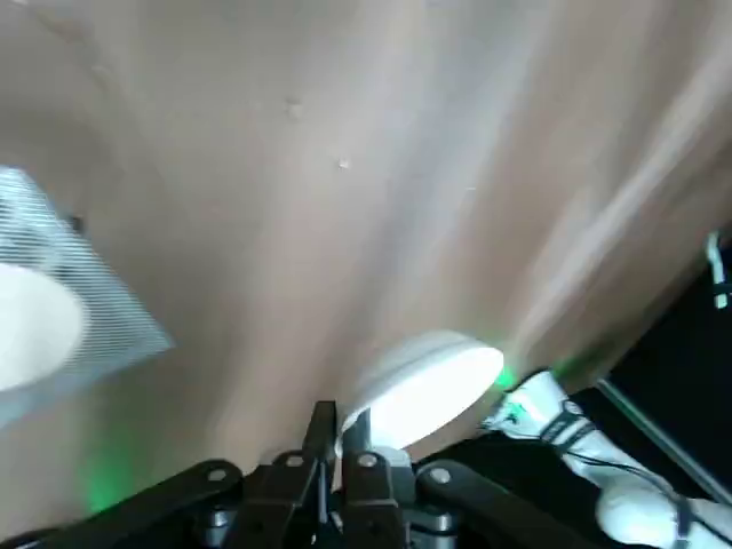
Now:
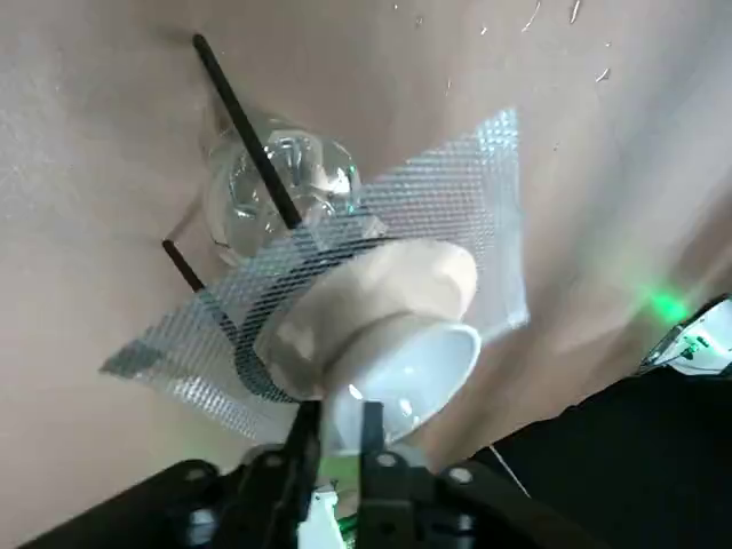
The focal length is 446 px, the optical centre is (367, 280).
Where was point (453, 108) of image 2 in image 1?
[184, 171]
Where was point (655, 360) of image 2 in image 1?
[488, 424]
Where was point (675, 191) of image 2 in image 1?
[452, 268]
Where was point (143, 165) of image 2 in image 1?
out of view
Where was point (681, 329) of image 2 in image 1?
[505, 395]
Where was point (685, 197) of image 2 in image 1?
[465, 274]
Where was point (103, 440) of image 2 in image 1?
out of view
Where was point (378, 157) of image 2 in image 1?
[109, 202]
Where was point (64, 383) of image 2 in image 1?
out of view
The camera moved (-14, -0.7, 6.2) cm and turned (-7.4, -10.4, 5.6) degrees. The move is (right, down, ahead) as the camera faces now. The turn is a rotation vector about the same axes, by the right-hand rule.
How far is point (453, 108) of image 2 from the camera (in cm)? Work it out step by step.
Same point in image 1: (184, 171)
Lens distortion: small
Corrected for the turn = (184, 171) rotated by (7.4, 10.4, -5.6) degrees = (256, 130)
Parallax in x = 256 - 453 = -197 px
Pixels from centre = 256 - 367 = -111 px
Depth = (focal length * move right - pixels from centre * move ahead) / parallax = (446 * (-14) - (-111) * 6.2) / (-197) = (-6244 - (-688.2)) / (-197) = -5555.8 / (-197) = 28.2 cm
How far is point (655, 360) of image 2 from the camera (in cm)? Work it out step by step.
Same point in image 1: (488, 424)
Lens distortion: small
Corrected for the turn = (488, 424) rotated by (7.4, 10.4, -5.6) degrees = (586, 354)
Parallax in x = 586 - 655 = -69 px
Pixels from centre = 586 - 367 = 219 px
Depth = (focal length * move right - pixels from centre * move ahead) / parallax = (446 * (-14) - 219 * 6.2) / (-69) = (-6244 - 1357.8) / (-69) = -7601.8 / (-69) = 110.2 cm
